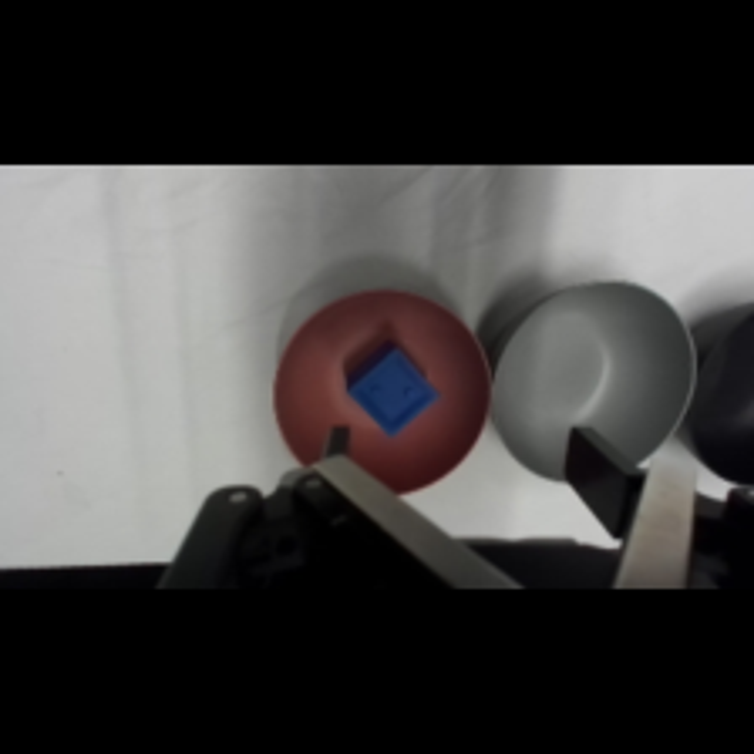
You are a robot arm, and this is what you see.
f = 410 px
Find the true width of the blue cube at (388, 385). No need to be exact. Reply in plain English. About 0.05 meters across.
Need depth of the blue cube at (388, 385) from the camera. No need to be exact. Reply in plain English. Approximately 0.33 meters.
